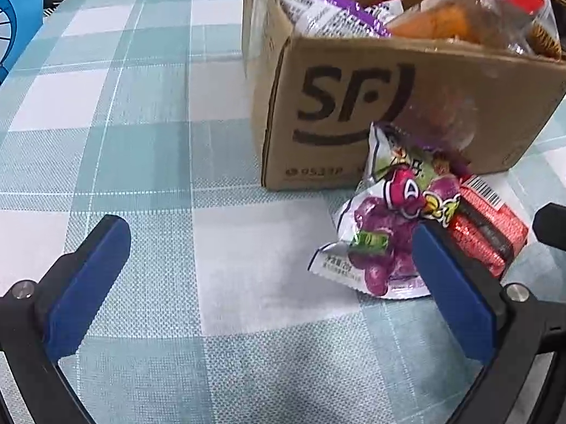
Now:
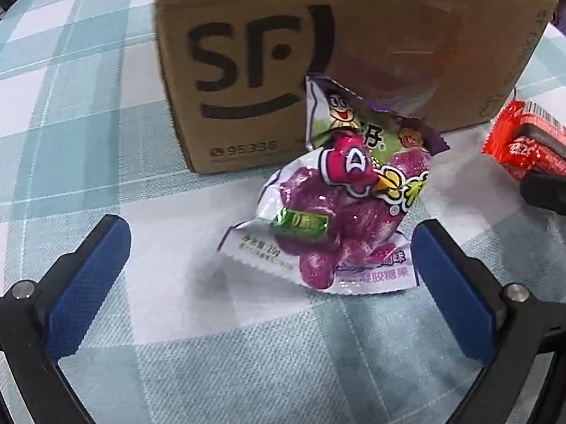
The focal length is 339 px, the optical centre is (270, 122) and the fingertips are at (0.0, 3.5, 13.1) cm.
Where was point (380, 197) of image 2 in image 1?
[426, 217]
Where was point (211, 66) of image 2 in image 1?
[314, 100]
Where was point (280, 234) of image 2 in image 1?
[352, 252]
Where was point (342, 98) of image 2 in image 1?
[396, 139]
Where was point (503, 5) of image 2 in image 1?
[535, 75]
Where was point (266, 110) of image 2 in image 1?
[345, 141]
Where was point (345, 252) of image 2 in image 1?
[398, 264]
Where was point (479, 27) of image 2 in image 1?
[515, 91]
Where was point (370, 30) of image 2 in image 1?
[437, 87]
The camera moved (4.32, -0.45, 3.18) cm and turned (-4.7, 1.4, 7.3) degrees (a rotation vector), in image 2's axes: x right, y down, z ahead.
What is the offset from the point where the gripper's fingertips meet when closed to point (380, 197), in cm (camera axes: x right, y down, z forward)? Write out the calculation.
Same point in image 1: (426, 217)
Lens distortion: too large to triangulate
Depth by eye: about 15.4 cm
Right of the camera: about 5.3 cm
Down from the camera: about 3.6 cm
Offset = (right, down, depth) - fingertips = (5.3, 3.6, 15.4) - (0.0, 3.5, 13.1) = (5.3, 0.1, 2.3) cm
Between the fingers? no
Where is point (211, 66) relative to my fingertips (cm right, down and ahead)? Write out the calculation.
Same point in image 1: (314, 100)
Lens distortion: small
With the camera's turn undone = (314, 100) rotated by (4.7, -1.4, -7.3) degrees = (301, 67)
Shift in x = 301 - 211 = 90 px
Pixels from centre = 301 - 270 = 31 px
Depth = (focal length * move right - pixels from centre * move ahead) / shift = (339 * 4.32 - 31 * 3.18) / 90 = (1464.48 - 98.58) / 90 = 1365.9 / 90 = 15.2 cm
Right of the camera = (x - centre x) * depth / focal length = (211 - 270) * 15.2 / 339 = -2.6 cm
Down from the camera = (y - centre y) * depth / focal length = (66 - 122) * 15.2 / 339 = -2.5 cm
Offset = (right, down, depth) - fingertips = (-2.6, -2.5, 15.2) - (0.0, 3.5, 13.1) = (-2.6, -6.0, 2.1) cm
Between the fingers? no
